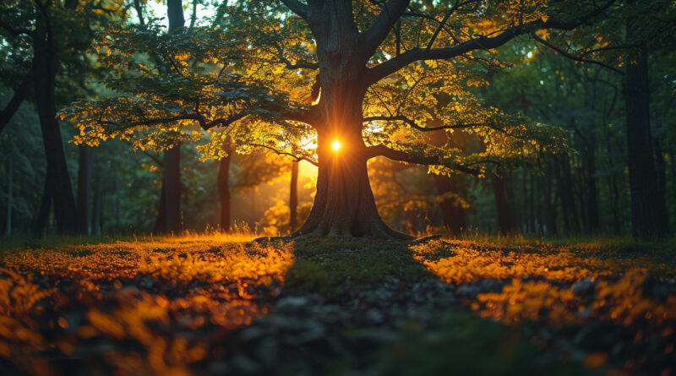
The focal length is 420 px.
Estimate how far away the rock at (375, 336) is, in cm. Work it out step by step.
Edge pixels: (357, 334), (398, 337)
Actual size ~ 25.1 cm
Size in the image = sqrt((398 - 357)**2 + (337 - 334)**2) = 41 px
Distance = focal length * actual size / size in the image = 420 * 25.1 / 41 = 257.1 cm
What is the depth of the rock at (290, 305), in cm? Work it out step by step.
Edge pixels: (275, 304), (309, 302)
Actual size ~ 28.6 cm
Size in the image = sqrt((309 - 275)**2 + (304 - 302)**2) = 34 px
Distance = focal length * actual size / size in the image = 420 * 28.6 / 34 = 353.3 cm
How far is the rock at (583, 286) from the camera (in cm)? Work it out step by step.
Edge pixels: (572, 292), (595, 280)
Actual size ~ 24.2 cm
Size in the image = sqrt((595 - 572)**2 + (292 - 280)**2) = 26 px
Distance = focal length * actual size / size in the image = 420 * 24.2 / 26 = 390.9 cm
